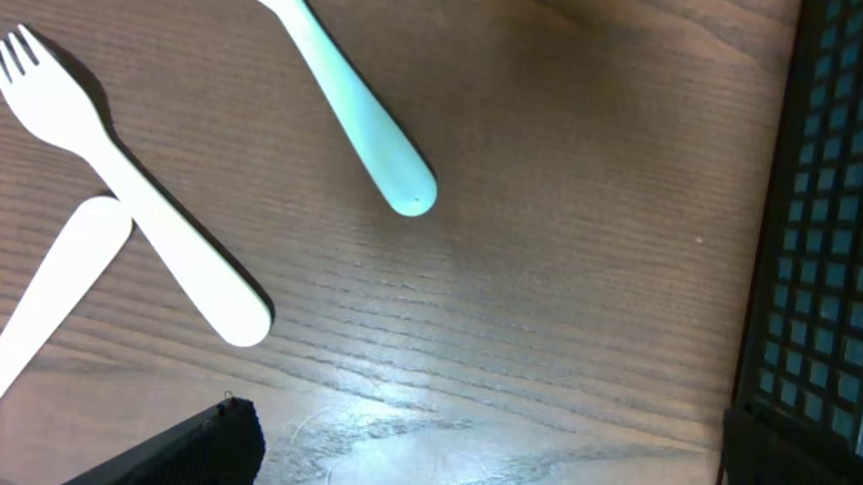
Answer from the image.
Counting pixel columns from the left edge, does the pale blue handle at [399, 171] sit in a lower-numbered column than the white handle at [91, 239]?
No
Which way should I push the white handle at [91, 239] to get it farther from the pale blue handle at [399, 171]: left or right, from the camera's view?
Left
